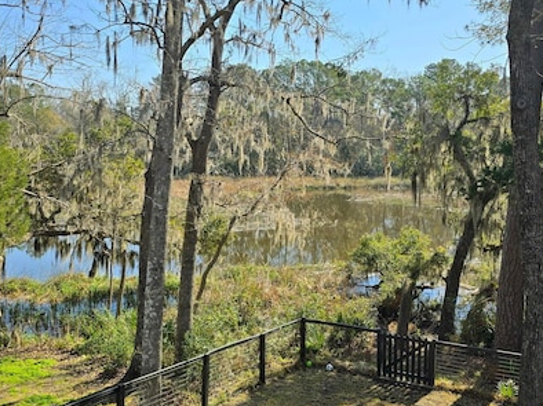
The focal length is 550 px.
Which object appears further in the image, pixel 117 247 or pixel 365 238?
pixel 117 247

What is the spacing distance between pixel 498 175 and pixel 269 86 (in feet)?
14.2

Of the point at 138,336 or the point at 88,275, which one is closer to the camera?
the point at 138,336

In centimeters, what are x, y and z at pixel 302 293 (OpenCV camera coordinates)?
(87, 252, 1527)

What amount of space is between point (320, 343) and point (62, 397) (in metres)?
4.28

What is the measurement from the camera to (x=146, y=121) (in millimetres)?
9213

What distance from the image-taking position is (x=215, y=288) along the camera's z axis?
15.6 metres

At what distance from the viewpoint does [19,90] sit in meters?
11.8

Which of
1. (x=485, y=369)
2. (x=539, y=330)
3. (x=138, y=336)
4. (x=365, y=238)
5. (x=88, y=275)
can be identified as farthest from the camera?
(x=88, y=275)

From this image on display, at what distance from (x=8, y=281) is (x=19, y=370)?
10.3m

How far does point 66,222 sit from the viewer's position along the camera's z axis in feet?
45.3

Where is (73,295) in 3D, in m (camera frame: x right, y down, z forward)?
(-6.77, 3.16, 19.20)

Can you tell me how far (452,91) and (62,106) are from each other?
8150 millimetres

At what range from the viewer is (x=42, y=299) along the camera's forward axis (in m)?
18.9

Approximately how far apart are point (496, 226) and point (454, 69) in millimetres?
3562

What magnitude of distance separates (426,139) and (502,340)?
430 cm

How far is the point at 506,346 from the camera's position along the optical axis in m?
9.37

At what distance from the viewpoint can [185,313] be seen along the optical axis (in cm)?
987

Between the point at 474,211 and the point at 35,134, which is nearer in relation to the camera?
the point at 474,211

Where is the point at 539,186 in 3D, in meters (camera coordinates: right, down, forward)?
(2.11, -0.13, 4.27)

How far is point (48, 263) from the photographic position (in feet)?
80.3

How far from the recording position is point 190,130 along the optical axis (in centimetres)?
1034

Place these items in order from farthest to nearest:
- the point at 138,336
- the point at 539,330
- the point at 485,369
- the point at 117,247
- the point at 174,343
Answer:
the point at 117,247
the point at 174,343
the point at 138,336
the point at 485,369
the point at 539,330
